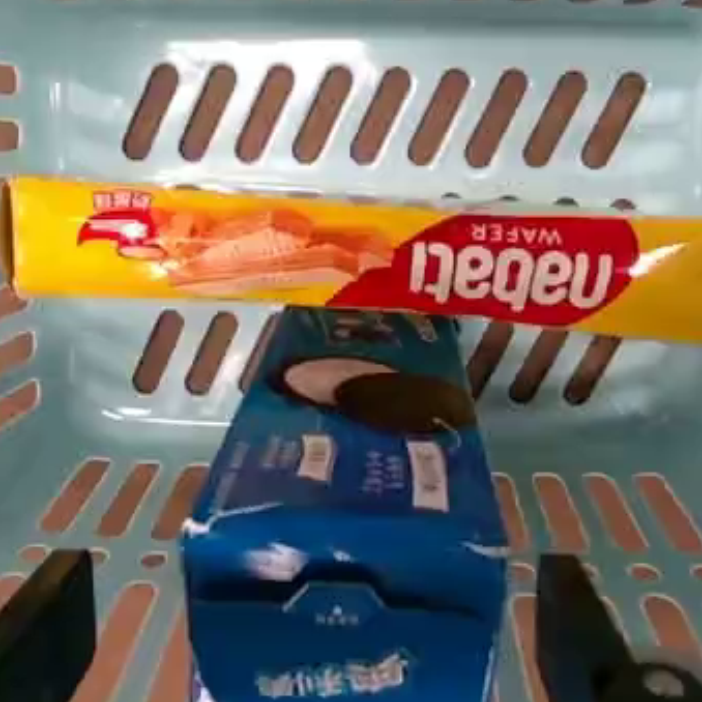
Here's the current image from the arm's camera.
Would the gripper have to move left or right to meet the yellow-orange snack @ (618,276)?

right

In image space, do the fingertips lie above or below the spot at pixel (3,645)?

above

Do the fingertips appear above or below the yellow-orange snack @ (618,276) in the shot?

below

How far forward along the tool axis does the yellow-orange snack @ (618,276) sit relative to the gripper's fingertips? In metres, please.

0.067 m

